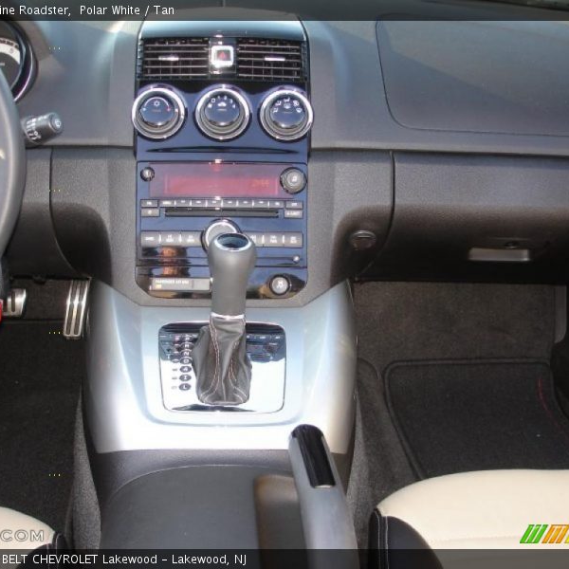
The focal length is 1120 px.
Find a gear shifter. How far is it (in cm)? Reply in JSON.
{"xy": [226, 324], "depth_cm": 137.8}
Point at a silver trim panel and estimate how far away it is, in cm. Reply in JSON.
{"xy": [163, 428], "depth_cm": 145.6}
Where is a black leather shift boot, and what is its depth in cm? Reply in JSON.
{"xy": [222, 362], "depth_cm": 141.8}
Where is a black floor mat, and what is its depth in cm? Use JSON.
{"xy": [483, 417], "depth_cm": 202.3}
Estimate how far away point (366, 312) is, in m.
2.17
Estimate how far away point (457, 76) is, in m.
1.64
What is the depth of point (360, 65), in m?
1.63
